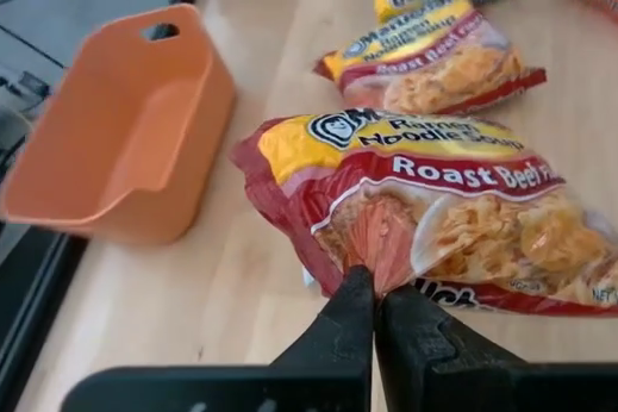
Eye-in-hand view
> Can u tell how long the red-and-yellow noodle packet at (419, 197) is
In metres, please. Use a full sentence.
The length of the red-and-yellow noodle packet at (419, 197) is about 0.129 metres.
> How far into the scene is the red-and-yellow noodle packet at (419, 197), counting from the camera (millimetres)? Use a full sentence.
The distance from the camera to the red-and-yellow noodle packet at (419, 197) is 119 millimetres.
